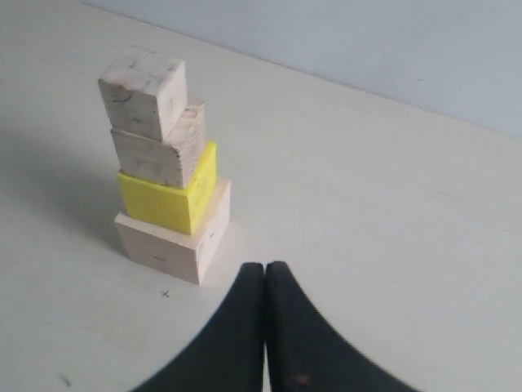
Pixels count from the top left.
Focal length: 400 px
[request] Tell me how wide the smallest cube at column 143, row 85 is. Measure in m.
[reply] 0.058 meters.
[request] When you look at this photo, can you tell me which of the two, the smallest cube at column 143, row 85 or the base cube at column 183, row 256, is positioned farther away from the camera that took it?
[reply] The base cube.
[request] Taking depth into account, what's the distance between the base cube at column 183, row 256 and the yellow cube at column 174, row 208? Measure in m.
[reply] 0.061 meters.
